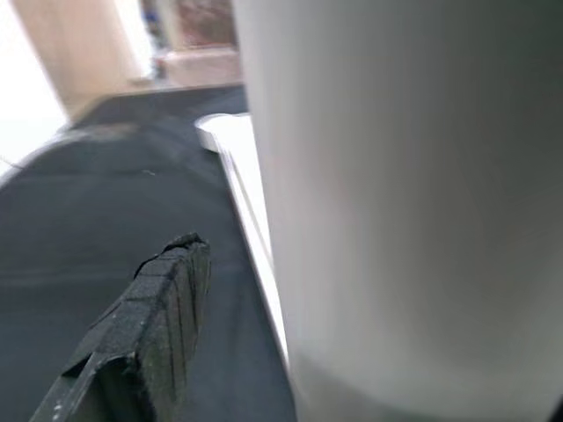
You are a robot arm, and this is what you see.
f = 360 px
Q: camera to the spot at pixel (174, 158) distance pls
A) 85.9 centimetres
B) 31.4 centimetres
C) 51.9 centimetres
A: C)
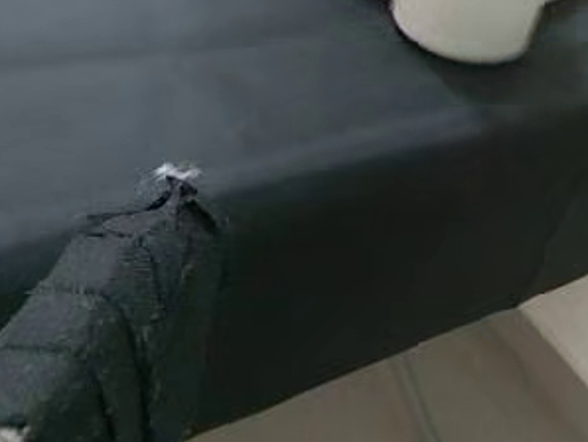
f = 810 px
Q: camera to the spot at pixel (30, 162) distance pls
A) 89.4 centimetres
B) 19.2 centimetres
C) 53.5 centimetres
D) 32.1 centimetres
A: B)
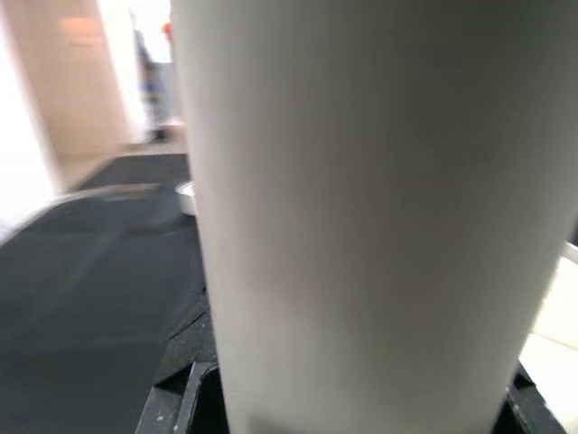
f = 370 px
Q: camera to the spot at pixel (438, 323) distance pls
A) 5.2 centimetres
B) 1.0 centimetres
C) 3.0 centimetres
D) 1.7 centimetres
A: A)
